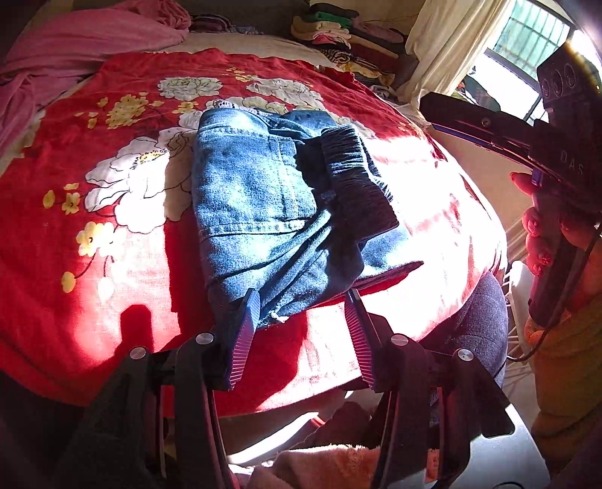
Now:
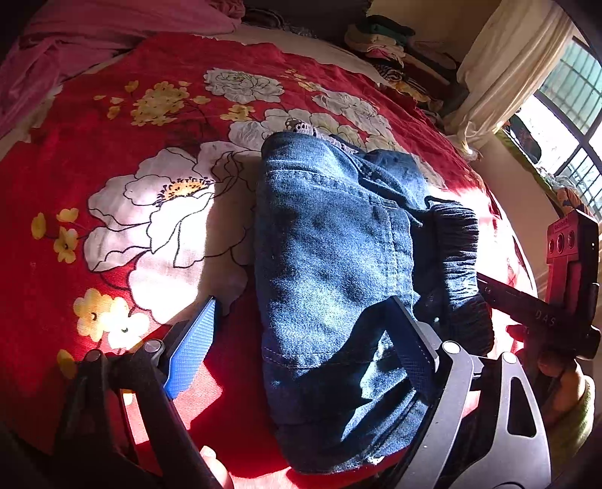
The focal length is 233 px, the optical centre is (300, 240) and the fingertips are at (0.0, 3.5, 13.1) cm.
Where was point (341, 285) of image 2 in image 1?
[241, 182]
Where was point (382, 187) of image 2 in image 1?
[284, 130]
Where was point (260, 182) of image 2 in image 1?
[195, 142]
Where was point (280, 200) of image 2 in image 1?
[203, 146]
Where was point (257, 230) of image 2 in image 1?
[193, 168]
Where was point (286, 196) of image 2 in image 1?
[207, 143]
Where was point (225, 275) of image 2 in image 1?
[177, 199]
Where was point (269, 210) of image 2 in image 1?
[198, 151]
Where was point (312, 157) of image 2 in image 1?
[227, 119]
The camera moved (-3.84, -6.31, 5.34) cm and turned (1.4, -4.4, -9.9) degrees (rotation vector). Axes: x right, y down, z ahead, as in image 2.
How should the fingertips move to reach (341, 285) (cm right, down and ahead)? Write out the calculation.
In image 1: (241, 182)
Lens distortion: small
Without the rotation = (241, 182) rotated by (-1.4, 4.4, 9.9) degrees = (270, 181)
Disparity in y = 181 − 285 = -104 px
Pixels from centre = 181 − 240 = -59 px
Depth = (focal length × move down − pixels from centre × move ahead) / disparity = (233 × (-6.31) − (-59) × 5.34) / (-104) = (-1470.23 − (-315.06)) / (-104) = -1155.17 / (-104) = 11.1 cm
Right of the camera = (x − centre x) × depth / focal length = (341 − 300) × 11.1 / 233 = 2.0 cm
Down from the camera = (y − centre y) × depth / focal length = (285 − 240) × 11.1 / 233 = 2.1 cm
Offset = (right, down, depth) − fingertips = (2.0, 2.1, 11.1) − (0.0, 3.5, 13.1) = (2.0, -1.4, -2.0) cm
Is that point where the fingertips would close? maybe
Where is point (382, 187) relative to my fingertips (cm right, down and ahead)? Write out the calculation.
In image 1: (284, 130)
Lens distortion: too large to triangulate
Estimated depth ≈ 15.3 cm
Right of the camera ≈ 5.7 cm
Down from the camera ≈ -3.7 cm
Offset = (right, down, depth) − fingertips = (5.7, -3.7, 15.3) − (0.0, 3.5, 13.1) = (5.7, -7.2, 2.2) cm
Is that point where the fingertips would close? no
